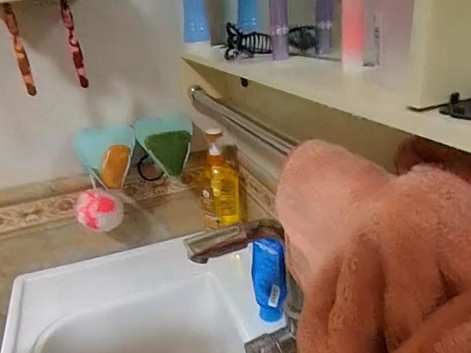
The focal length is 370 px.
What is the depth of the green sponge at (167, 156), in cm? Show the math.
Endpoints: (144, 142), (190, 142)
Physical size ≈ 8.6 cm
Size in pixels = 190 - 144 = 46 px
Distance = focal length × physical size / size in pixels = 370 × 8.6 / 46 = 69.2 cm
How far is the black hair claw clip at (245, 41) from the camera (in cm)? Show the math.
Endpoints: (226, 41), (271, 41)
Physical size ≈ 5.5 cm
Size in pixels = 271 - 226 = 45 px
Distance = focal length × physical size / size in pixels = 370 × 5.5 / 45 = 45.2 cm
